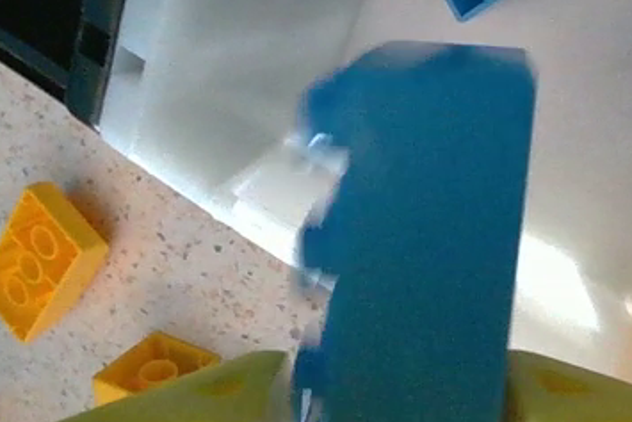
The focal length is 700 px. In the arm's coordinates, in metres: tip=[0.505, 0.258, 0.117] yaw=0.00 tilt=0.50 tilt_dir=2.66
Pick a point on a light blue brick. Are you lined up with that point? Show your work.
Light blue brick: at (421, 278)
Where the gripper would land: (388, 383)
Error right in the picture ~ 0.010 m
Error up in the picture ~ 0.023 m
Picture right, in the arm's axes = (cos(yaw), sin(yaw)) = (cos(0.00), sin(0.00)) = (1.000, 0.000)
Picture up, in the arm's axes = (-sin(yaw), cos(yaw)) = (0.000, 1.000)
Move = error right * picture right + error up * picture up = 0.010 * (1.000, 0.000) + 0.023 * (0.000, 1.000) = (0.010, 0.023) m
New position = tip + move = (0.505, 0.258) + (0.010, 0.023) = (0.515, 0.281) m
Length of the move = sqrt(0.010**2 + 0.023**2) = 0.025 m
Lined up (within 0.02 m)? 0.025 >= 0.02, so no
